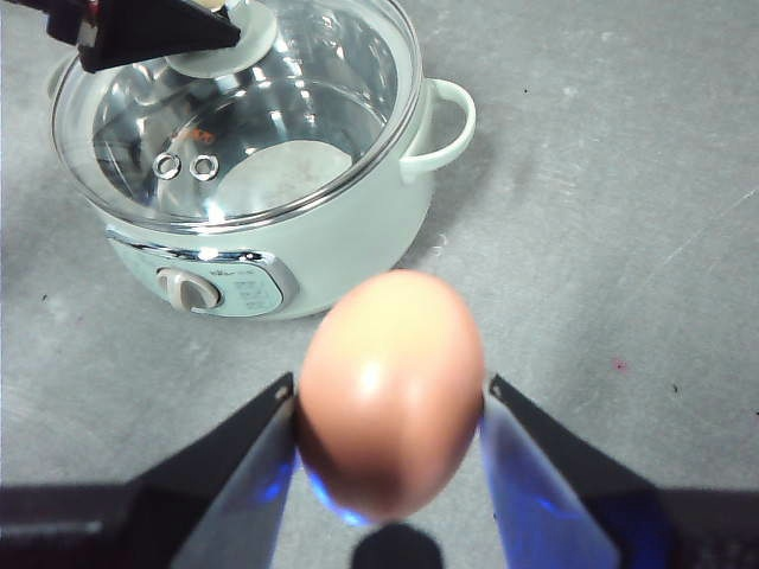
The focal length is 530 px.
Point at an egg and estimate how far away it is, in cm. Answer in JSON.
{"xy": [388, 409], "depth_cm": 10.3}
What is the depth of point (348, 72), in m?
0.405
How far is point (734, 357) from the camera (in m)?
0.371
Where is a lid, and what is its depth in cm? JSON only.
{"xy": [191, 174], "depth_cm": 30.8}
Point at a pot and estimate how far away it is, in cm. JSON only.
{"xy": [254, 189], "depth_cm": 45.0}
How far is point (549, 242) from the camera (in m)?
0.428
